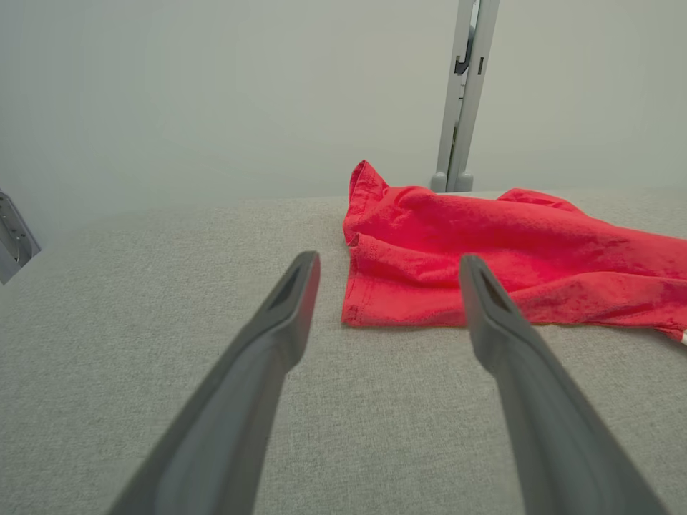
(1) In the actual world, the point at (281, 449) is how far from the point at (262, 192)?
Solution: 69.9 centimetres
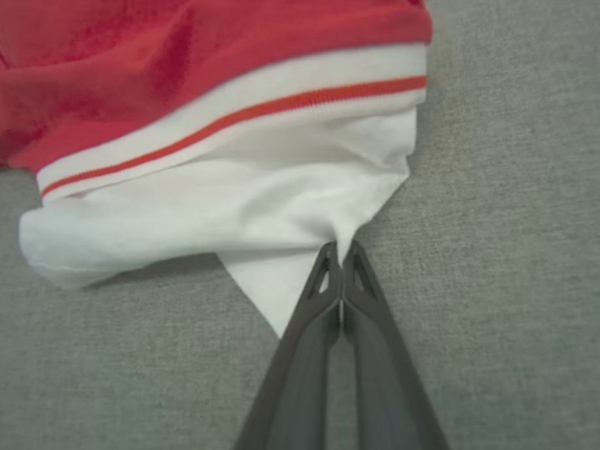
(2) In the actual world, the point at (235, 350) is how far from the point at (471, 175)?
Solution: 9.9 centimetres
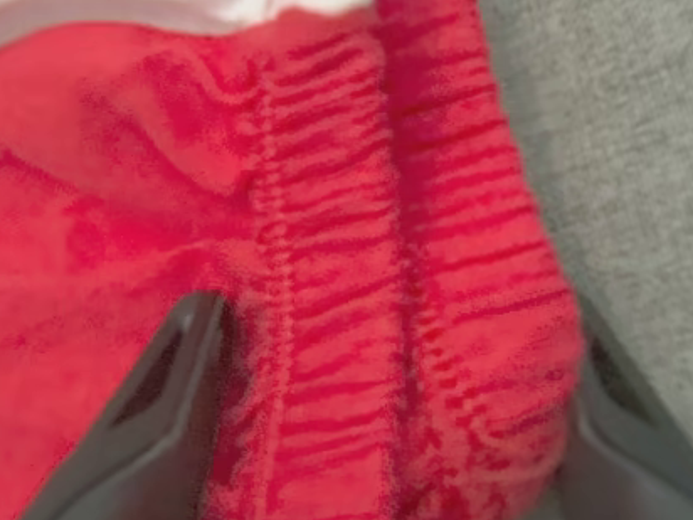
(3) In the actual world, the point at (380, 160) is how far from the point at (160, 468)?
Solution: 4.2 centimetres
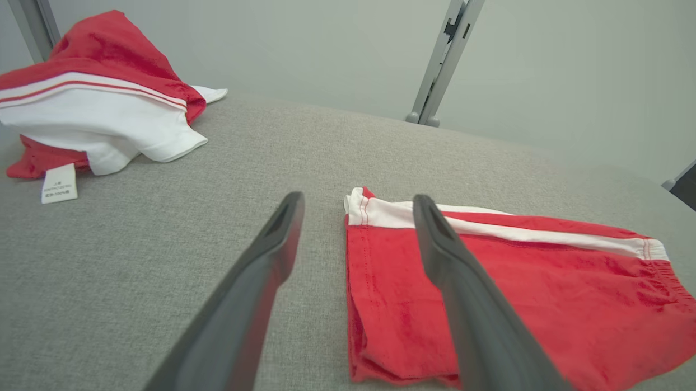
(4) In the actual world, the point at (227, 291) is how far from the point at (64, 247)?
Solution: 21.9 centimetres
